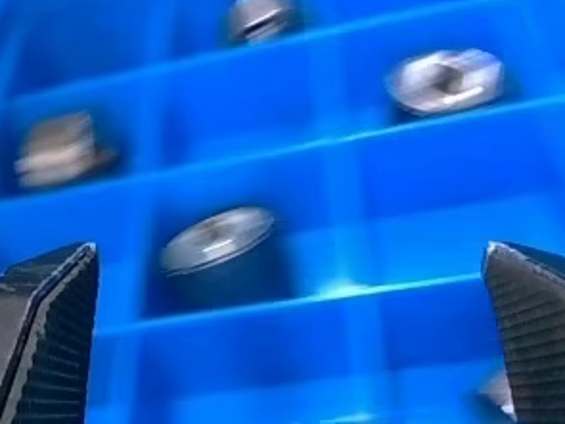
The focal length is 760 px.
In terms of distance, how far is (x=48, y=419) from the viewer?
0.076 m

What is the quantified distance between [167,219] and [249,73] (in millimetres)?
56

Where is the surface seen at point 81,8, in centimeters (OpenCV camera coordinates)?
(-7.2, -7.3, 26.2)

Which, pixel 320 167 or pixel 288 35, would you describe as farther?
pixel 288 35

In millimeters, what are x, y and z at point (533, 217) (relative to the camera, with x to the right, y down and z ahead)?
(64, 1, 204)

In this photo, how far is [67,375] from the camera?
3.28 inches

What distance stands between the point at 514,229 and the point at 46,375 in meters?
0.153

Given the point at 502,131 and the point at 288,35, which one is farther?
the point at 288,35

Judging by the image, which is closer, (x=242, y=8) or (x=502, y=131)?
(x=502, y=131)

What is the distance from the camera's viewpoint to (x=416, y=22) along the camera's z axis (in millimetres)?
227

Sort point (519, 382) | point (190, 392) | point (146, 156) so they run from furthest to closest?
point (146, 156) > point (190, 392) > point (519, 382)

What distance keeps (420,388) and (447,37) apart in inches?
4.16

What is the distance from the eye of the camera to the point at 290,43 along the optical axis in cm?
23.0

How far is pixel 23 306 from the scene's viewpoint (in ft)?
0.253

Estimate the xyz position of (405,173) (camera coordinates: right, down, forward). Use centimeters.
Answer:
(3.2, -1.0, 20.6)

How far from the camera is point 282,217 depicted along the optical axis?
0.210 meters

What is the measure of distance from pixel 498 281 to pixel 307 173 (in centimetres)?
10.3

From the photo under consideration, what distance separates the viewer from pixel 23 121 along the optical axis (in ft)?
0.782

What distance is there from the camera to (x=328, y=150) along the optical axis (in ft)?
0.660

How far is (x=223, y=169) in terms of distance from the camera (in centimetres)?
20.5

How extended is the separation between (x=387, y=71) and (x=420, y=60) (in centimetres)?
1.1

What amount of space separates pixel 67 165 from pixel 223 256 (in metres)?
0.063

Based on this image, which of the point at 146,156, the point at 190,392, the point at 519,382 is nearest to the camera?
the point at 519,382
